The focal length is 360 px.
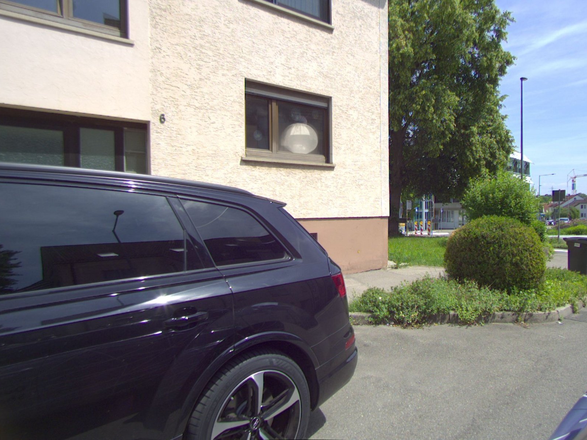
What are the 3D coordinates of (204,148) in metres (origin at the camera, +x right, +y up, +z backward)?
(-1.46, 1.13, -6.00)

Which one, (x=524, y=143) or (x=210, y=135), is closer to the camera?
(x=210, y=135)

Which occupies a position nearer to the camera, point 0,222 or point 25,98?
point 0,222

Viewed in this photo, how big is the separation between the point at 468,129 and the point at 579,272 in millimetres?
10275

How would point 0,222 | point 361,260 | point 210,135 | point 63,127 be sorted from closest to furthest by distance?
point 0,222
point 63,127
point 210,135
point 361,260

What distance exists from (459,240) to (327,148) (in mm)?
3092

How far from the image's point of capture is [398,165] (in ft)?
61.9

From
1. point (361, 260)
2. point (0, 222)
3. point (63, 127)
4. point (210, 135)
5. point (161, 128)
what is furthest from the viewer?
point (361, 260)

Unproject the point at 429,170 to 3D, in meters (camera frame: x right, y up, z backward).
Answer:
(6.68, 2.33, -17.60)

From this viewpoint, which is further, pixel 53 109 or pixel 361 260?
pixel 361 260

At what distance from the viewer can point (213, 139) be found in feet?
19.9

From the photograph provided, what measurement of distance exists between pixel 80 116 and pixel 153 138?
38.0 inches

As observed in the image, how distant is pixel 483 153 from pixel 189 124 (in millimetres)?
14462

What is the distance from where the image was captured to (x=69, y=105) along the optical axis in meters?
4.94

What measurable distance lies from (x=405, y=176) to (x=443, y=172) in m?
1.86

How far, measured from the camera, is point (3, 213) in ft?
5.19

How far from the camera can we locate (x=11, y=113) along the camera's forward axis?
471 centimetres

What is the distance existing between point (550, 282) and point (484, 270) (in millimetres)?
1178

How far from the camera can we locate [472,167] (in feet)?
54.8

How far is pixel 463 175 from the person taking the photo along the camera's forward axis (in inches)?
696

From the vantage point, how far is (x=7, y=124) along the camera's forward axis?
4.71m

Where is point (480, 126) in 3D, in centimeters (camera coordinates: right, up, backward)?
(857, 412, -1642)

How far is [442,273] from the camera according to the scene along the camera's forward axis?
6339mm
